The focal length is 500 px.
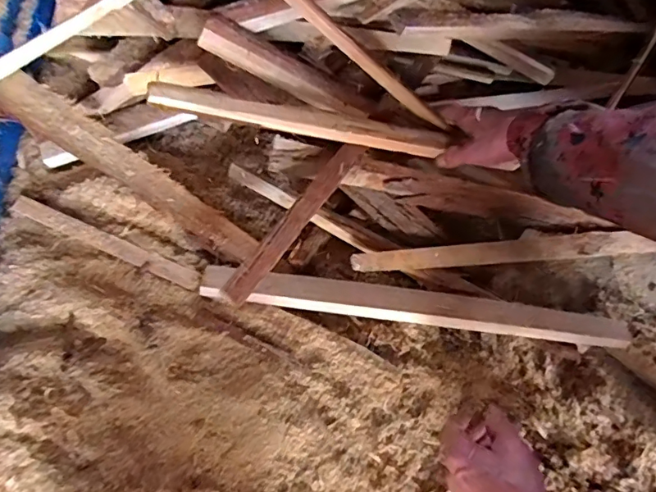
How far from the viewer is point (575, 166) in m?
0.44

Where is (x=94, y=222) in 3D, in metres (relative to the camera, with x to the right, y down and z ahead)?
(-0.283, -0.028, 0.602)

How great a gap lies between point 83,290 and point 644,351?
0.66 meters

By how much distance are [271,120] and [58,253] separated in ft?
0.96

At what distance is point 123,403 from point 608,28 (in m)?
0.85

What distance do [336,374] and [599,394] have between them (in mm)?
318

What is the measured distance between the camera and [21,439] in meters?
0.45

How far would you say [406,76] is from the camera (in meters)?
0.78

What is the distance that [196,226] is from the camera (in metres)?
0.58

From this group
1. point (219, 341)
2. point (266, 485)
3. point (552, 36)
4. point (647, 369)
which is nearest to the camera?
point (266, 485)

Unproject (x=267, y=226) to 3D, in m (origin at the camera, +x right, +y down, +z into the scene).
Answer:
(-0.078, -0.025, 0.640)

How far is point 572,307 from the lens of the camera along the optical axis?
0.66 metres

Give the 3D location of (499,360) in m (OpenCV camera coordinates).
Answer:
(0.208, 0.139, 0.601)

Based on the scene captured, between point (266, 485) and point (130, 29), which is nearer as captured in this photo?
point (266, 485)

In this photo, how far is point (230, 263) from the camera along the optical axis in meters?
0.58

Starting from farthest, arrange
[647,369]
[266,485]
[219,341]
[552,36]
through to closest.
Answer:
1. [552,36]
2. [647,369]
3. [219,341]
4. [266,485]

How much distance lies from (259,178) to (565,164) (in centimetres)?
34.8

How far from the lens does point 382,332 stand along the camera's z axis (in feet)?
1.88

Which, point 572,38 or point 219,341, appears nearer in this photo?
point 219,341

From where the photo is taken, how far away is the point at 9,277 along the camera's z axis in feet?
1.77

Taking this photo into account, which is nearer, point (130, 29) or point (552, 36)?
point (130, 29)

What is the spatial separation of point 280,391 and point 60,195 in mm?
364

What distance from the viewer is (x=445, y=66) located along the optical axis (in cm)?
75.6
